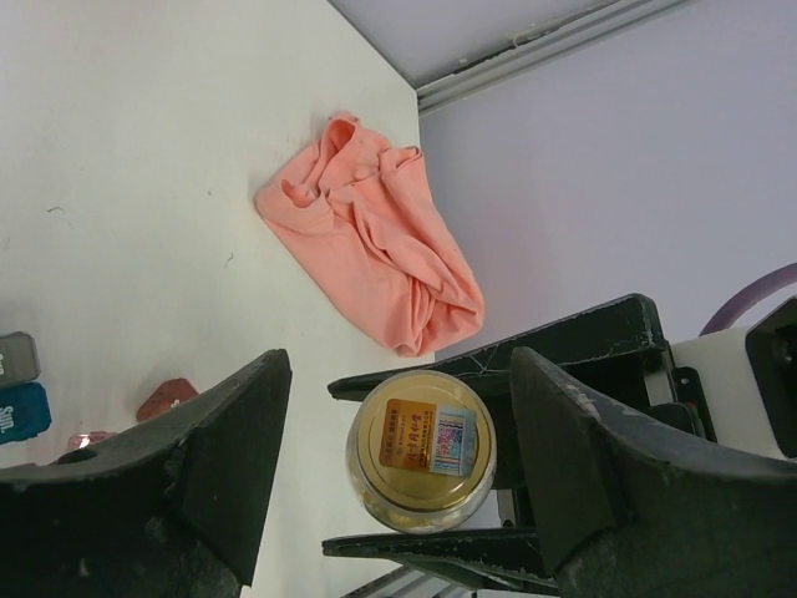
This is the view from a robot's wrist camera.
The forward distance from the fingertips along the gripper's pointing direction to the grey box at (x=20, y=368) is 5.8 cm.
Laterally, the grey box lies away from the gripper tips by 20.5 cm to the left.
